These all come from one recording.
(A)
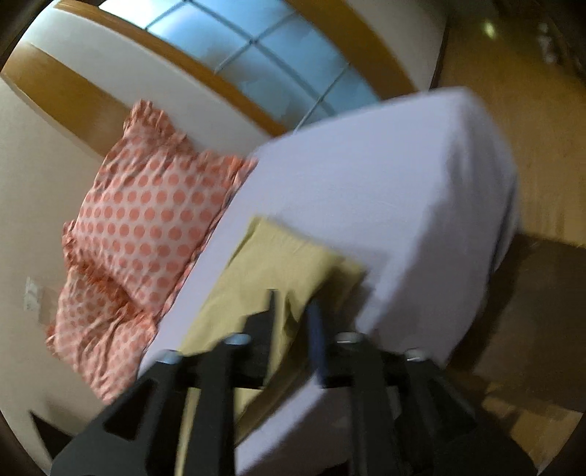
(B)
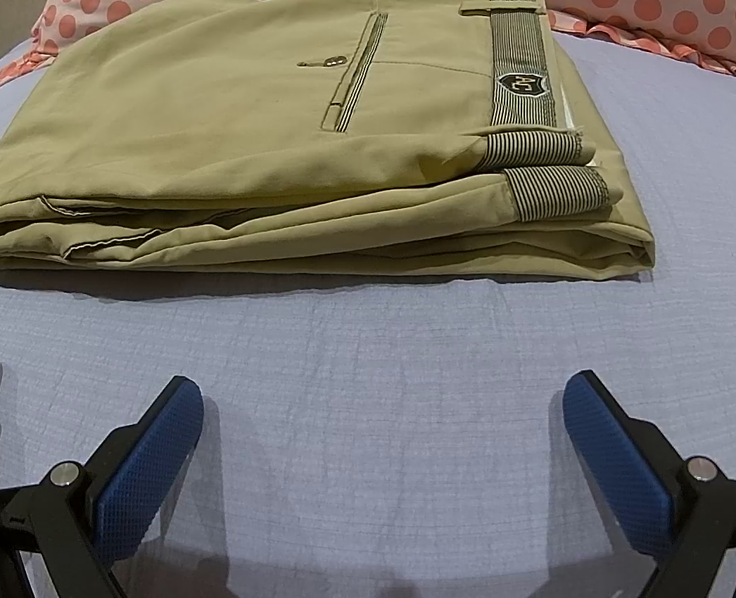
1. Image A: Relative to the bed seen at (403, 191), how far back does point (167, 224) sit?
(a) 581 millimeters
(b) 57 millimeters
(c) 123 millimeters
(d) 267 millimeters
(d) 267 millimeters
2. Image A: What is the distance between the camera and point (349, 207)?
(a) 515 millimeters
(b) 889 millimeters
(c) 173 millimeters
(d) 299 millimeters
(c) 173 millimeters
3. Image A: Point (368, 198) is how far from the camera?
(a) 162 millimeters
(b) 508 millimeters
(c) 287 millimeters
(a) 162 millimeters
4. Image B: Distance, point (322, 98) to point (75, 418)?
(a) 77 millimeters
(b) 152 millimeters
(b) 152 millimeters
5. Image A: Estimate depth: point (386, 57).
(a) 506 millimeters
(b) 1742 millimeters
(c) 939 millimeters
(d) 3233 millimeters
(c) 939 millimeters
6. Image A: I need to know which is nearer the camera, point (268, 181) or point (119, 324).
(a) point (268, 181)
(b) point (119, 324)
(a) point (268, 181)
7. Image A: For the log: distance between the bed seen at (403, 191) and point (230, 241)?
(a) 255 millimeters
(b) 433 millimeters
(a) 255 millimeters
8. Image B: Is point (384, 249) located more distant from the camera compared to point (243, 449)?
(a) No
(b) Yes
(b) Yes
